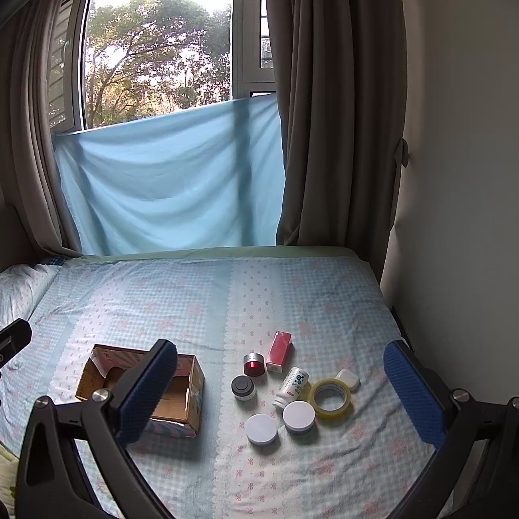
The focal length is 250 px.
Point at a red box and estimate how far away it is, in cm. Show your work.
Position in the image: (279, 351)
Edges: (272, 372), (284, 331)
Span in pixels = √((284 - 272)² + (372 - 331)²) = 43 px
Physical span ≈ 11.2 cm
Depth = focal length · physical span / span in pixels = 250 · 11.2 / 43 = 65.1 cm
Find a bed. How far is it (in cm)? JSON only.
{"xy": [183, 304], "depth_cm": 77.7}
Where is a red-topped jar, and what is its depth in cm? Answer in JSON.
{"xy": [253, 363], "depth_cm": 56.9}
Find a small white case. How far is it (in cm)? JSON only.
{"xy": [347, 378], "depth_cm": 54.8}
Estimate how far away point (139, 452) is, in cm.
38.4
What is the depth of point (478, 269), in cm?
48.5
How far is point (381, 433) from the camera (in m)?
0.431
